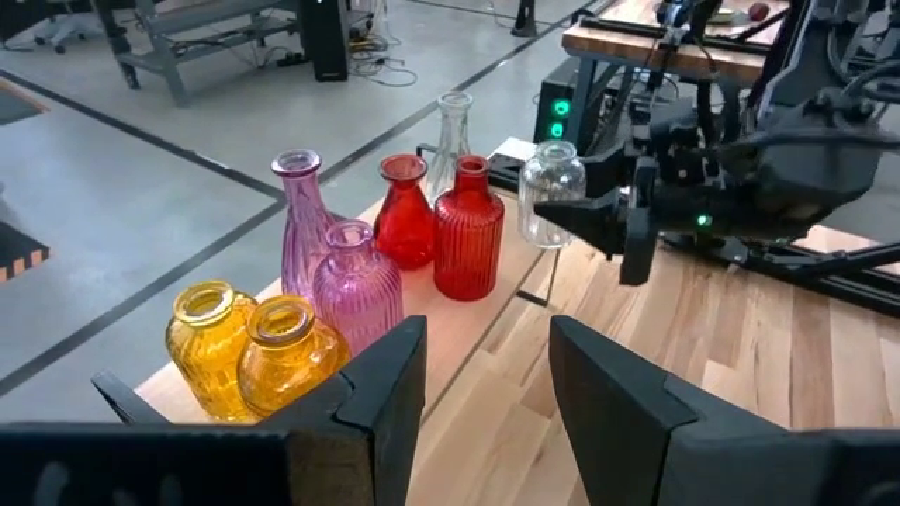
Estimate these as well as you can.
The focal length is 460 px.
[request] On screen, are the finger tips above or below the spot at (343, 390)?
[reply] above
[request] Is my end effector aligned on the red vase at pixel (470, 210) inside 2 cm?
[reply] no
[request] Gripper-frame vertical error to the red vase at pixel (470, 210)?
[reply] down 3.4 cm
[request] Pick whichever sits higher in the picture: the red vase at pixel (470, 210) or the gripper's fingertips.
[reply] the red vase at pixel (470, 210)
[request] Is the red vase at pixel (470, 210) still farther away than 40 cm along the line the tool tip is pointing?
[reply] no
